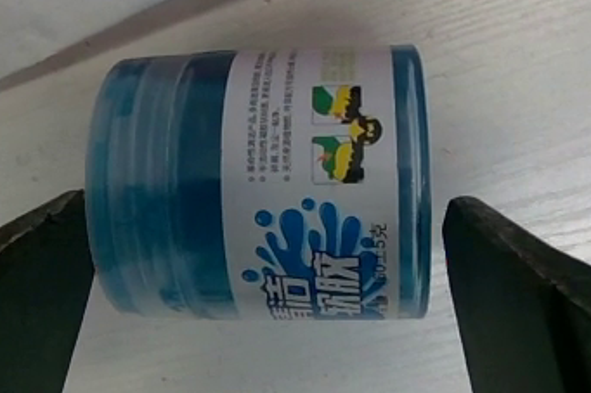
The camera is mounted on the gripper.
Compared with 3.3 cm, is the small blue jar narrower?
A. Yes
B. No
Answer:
B.
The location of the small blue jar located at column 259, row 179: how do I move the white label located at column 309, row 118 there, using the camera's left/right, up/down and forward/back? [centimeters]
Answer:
Left: 1.0 cm / down: 1.2 cm / back: 0.2 cm
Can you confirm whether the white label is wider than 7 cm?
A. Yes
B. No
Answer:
B.
